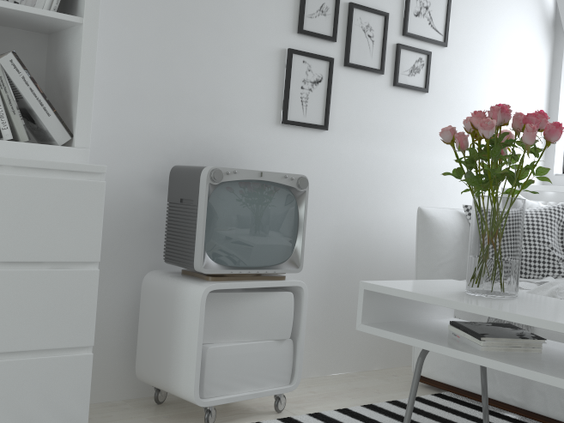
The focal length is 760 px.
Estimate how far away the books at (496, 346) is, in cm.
231.8
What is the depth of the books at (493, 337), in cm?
232.3
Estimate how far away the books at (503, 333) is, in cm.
232.2
